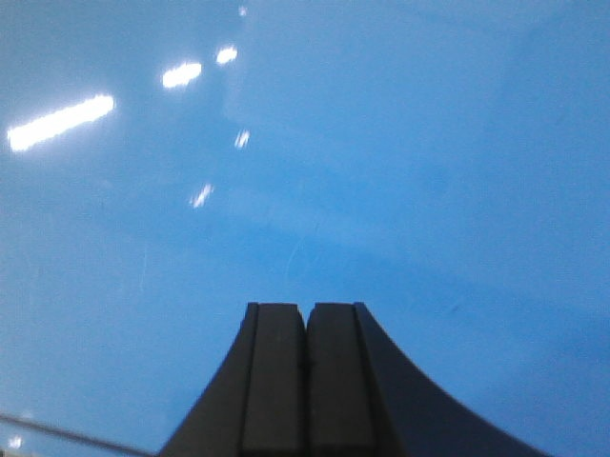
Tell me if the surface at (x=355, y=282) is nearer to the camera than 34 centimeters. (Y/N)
Y.
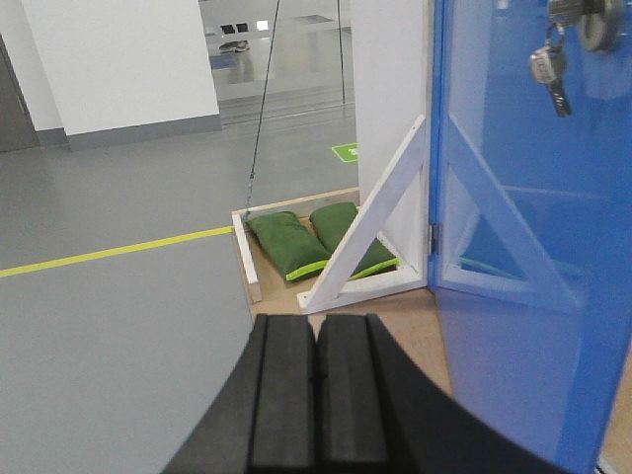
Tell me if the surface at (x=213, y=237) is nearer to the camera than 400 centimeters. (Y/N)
Y.
